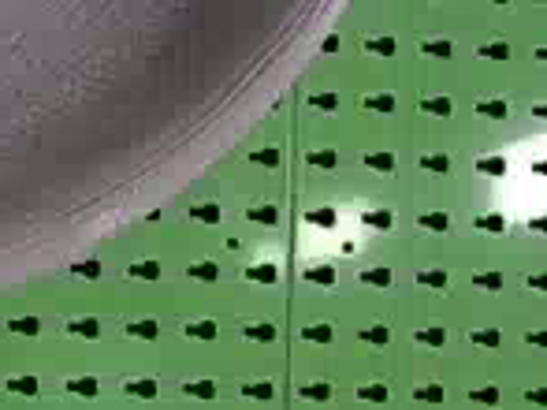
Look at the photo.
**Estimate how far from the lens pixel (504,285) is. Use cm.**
74.7 cm

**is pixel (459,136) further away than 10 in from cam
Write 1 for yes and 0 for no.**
1

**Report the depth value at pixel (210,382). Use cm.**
67.8 cm

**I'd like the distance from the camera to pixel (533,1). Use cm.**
78.5 cm

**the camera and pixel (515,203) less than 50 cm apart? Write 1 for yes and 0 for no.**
0

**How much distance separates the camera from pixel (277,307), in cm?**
69.6 cm

